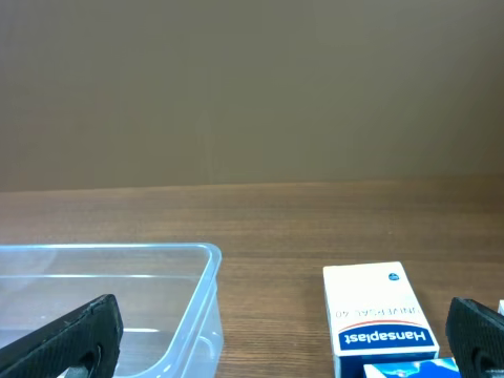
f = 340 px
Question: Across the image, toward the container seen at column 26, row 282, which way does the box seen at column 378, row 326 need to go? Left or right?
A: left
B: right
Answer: A

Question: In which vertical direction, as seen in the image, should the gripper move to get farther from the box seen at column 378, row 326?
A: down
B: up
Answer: B

